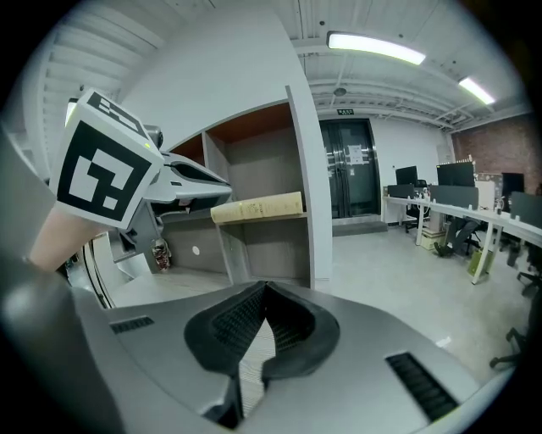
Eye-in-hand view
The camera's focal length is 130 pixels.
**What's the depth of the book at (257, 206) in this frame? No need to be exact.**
About 27 cm.

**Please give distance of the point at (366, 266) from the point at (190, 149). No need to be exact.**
About 209 cm.

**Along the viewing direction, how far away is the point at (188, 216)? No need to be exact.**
About 51 cm.

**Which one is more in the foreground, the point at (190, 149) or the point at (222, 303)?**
The point at (222, 303).

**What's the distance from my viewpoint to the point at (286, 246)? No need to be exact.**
About 45 cm.

